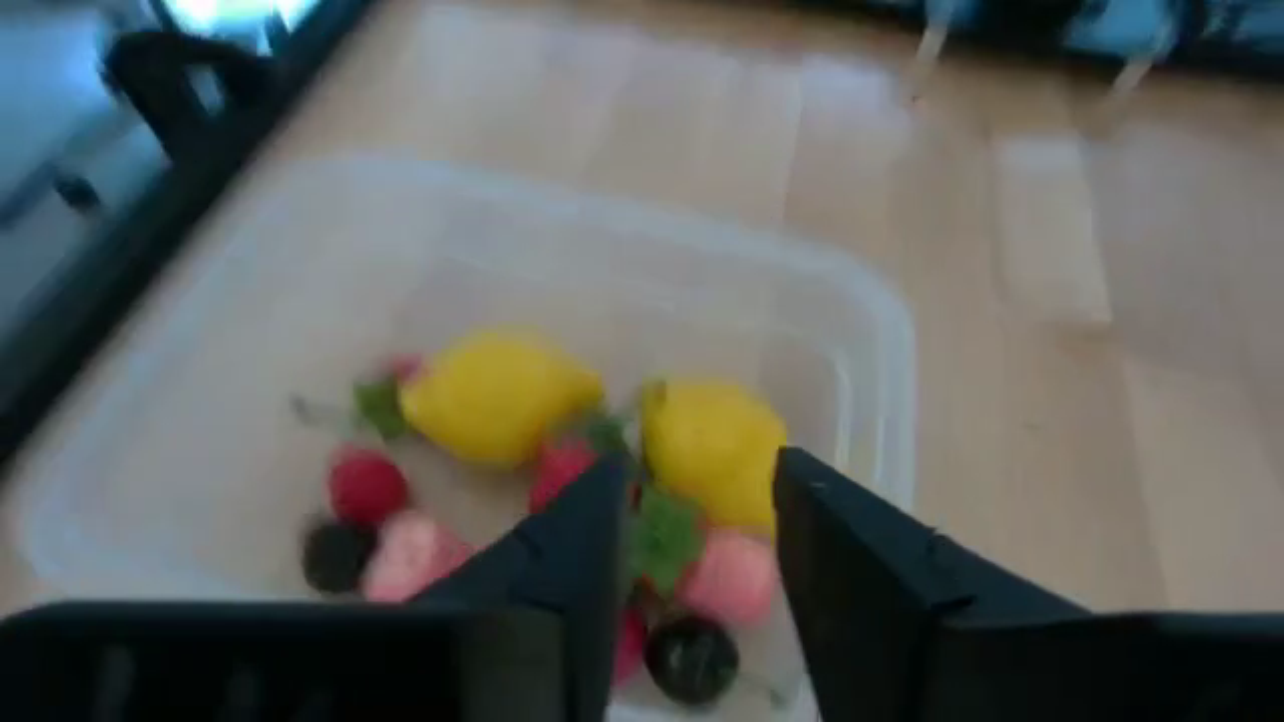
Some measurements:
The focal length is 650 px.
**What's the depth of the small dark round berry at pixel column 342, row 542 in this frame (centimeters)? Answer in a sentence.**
Relative to the camera, the small dark round berry at pixel column 342, row 542 sits at a depth of 19.2cm.

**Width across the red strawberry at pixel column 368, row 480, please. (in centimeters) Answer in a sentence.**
The red strawberry at pixel column 368, row 480 has a width of 2.3cm.

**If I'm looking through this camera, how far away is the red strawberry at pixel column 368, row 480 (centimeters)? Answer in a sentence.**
From where the picture was taken, the red strawberry at pixel column 368, row 480 is about 20.0cm away.

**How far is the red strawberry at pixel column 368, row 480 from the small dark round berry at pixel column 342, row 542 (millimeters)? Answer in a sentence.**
The real-world distance between the red strawberry at pixel column 368, row 480 and the small dark round berry at pixel column 342, row 542 is approximately 19mm.

